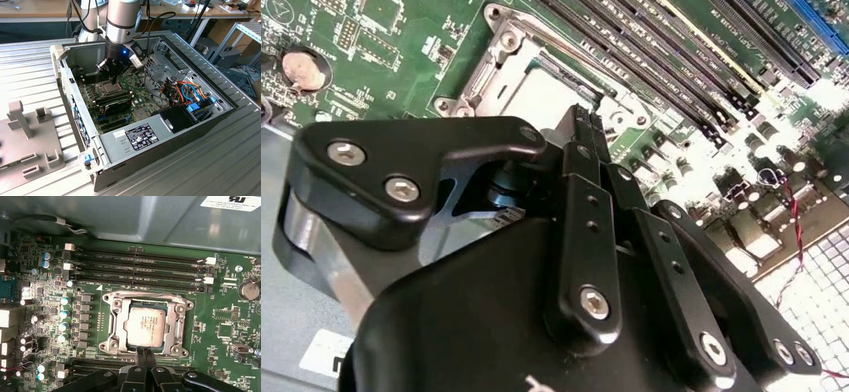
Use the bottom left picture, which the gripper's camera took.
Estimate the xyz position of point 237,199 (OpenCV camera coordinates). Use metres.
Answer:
(0.055, -0.049, 0.093)

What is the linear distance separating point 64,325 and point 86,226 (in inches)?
4.24

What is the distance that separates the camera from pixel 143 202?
0.114 meters

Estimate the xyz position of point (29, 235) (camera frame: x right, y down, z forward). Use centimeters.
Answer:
(-11.4, -6.6, 20.9)

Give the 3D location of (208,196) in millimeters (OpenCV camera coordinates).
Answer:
(40, -50, 93)

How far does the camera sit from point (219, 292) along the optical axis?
21.0 centimetres

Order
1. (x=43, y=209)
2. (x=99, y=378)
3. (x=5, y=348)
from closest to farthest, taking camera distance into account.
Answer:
1. (x=99, y=378)
2. (x=43, y=209)
3. (x=5, y=348)

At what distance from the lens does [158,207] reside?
113 millimetres

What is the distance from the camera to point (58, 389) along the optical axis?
8.6 cm

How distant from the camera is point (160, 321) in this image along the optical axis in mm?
203

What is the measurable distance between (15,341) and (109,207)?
0.601 ft

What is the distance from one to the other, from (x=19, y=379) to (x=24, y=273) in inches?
4.87

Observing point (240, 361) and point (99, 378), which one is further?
point (240, 361)

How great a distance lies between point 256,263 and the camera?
0.207 m

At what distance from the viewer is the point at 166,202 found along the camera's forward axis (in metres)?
0.104

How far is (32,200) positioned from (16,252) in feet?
0.333

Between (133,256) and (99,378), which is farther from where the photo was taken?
(133,256)

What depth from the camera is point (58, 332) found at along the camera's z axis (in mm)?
213

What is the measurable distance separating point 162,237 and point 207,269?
6.0 cm

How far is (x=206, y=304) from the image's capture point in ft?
0.690

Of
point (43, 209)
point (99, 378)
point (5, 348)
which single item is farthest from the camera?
point (5, 348)

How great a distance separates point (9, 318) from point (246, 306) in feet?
0.842

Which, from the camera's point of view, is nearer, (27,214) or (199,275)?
(27,214)
